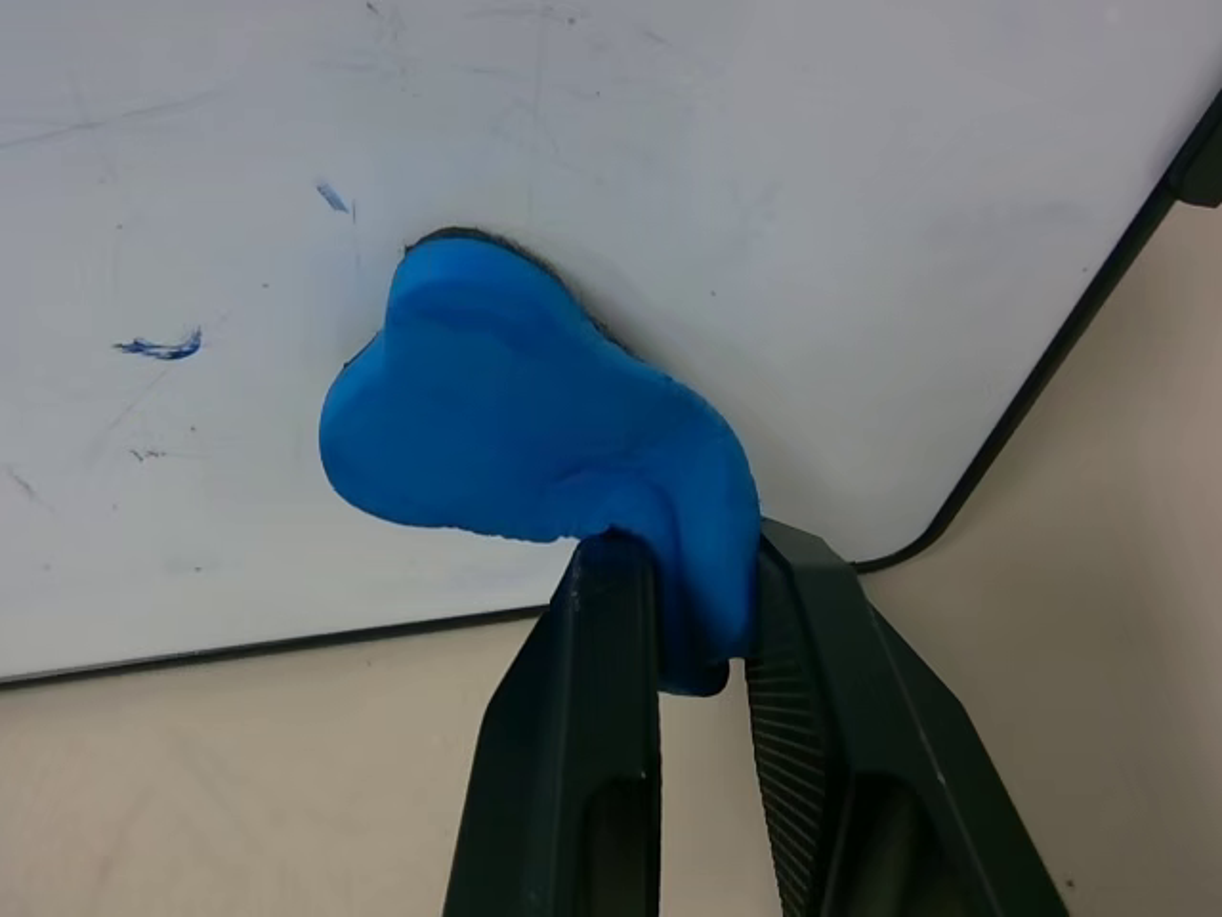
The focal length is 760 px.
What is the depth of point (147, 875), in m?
0.131
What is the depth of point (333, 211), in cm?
7.9
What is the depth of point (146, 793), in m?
0.137
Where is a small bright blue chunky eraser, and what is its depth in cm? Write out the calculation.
Position in the image: (489, 415)
Endpoints: (373, 341), (753, 564)
Size in pixels = sqrt((753 - 373)^2 + (564 - 341)^2) = 441 px
Real size ≈ 4.8 cm
Depth = focal length * real size / size in pixels = 760 * 4.8 / 441 = 8.3 cm
